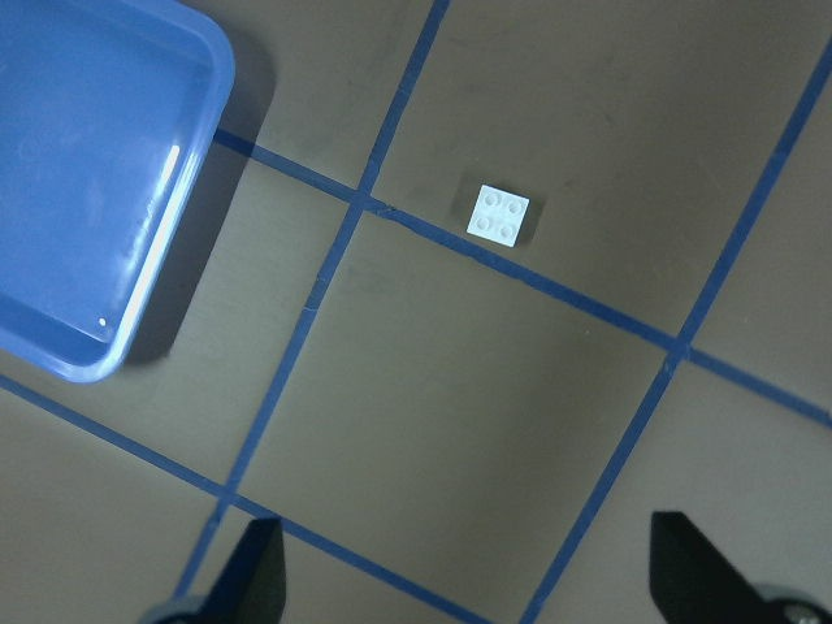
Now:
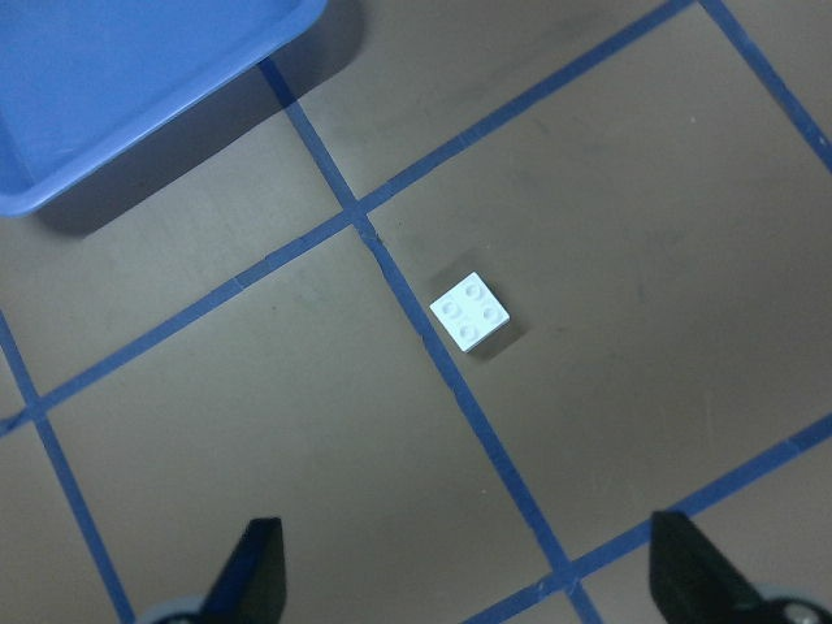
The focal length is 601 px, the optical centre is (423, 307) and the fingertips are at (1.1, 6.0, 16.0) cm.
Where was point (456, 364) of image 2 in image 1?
[510, 259]
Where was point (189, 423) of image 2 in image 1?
[349, 425]
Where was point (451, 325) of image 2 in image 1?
[492, 234]
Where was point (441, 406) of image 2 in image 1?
[518, 295]
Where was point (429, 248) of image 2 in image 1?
[434, 189]
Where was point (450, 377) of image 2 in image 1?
[512, 271]
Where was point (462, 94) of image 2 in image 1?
[379, 53]
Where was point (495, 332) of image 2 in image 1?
[525, 217]
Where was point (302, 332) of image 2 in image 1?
[385, 310]
